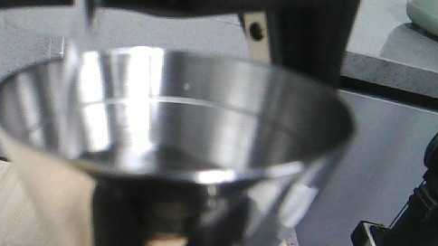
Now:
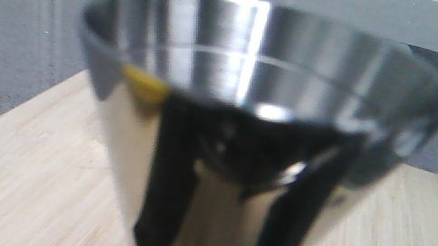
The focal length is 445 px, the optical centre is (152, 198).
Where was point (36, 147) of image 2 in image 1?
out of view
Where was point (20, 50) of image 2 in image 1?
out of view
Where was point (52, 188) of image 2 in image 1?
out of view
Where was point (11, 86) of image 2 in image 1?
out of view
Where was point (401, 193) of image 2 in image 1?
out of view
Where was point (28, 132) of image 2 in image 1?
out of view
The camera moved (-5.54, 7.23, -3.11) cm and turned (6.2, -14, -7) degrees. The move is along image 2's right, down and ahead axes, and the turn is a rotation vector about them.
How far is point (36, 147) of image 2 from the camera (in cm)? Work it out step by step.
In image 1: out of view, so can't triangulate
Estimated depth: about 25.0 cm
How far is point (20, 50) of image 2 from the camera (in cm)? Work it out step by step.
In image 1: out of view, so can't triangulate
Estimated depth: about 41.6 cm
